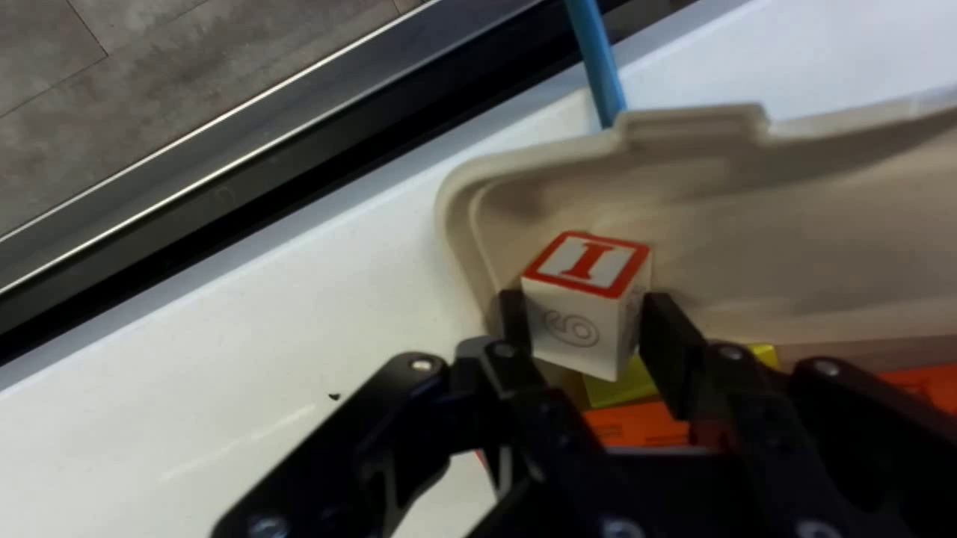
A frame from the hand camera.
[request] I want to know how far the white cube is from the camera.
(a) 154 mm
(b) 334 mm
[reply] a
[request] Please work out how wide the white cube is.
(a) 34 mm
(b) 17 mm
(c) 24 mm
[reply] a
